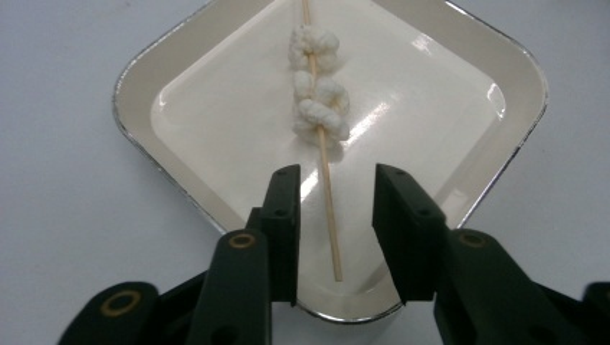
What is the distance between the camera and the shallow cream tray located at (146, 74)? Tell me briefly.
14.2 cm.

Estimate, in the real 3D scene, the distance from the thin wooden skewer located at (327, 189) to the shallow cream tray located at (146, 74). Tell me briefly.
Best guess: 9.7 cm.

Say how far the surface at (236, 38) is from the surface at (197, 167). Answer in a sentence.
They're about 7.4 cm apart.

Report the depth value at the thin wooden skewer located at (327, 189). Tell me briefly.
Depth: 13.5 cm.

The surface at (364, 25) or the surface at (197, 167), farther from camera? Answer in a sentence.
The surface at (364, 25) is farther.

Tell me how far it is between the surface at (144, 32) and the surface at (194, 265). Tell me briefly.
Estimated: 12.8 cm.

